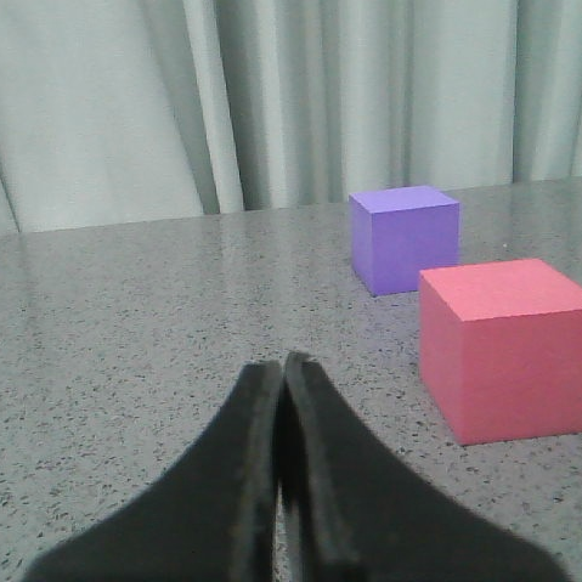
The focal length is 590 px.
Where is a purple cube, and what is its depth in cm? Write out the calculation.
Position in the image: (405, 229)
Endpoints: (351, 242), (456, 238)
Span in pixels = sqrt((456 - 351)^2 + (242 - 238)^2) = 105 px
Actual span ≈ 7.7 cm
Distance = focal length * actual span / span in pixels = 590 * 7.7 / 105 = 43.3 cm
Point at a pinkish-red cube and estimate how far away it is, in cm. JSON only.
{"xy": [513, 333], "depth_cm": 23.8}
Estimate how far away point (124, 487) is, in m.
0.247
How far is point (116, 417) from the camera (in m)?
0.296
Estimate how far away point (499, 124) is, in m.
0.653
